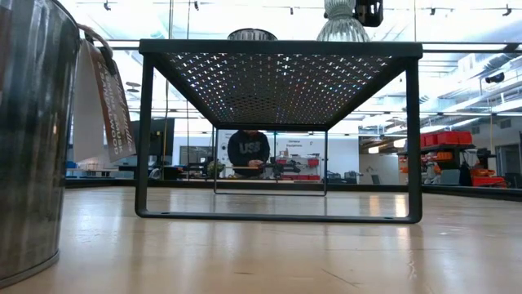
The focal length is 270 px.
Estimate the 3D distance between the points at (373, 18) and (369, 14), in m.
0.008
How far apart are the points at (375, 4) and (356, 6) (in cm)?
2.8
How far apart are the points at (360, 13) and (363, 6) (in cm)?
1.0
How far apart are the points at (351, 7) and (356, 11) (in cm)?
0.9
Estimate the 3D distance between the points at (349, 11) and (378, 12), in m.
0.055
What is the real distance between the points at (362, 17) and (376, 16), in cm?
2.6
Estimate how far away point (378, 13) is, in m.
0.371
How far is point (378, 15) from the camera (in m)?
0.373
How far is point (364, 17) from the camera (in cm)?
40.1
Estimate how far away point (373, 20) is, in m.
0.393
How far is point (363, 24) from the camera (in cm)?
39.9
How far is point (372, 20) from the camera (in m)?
0.395
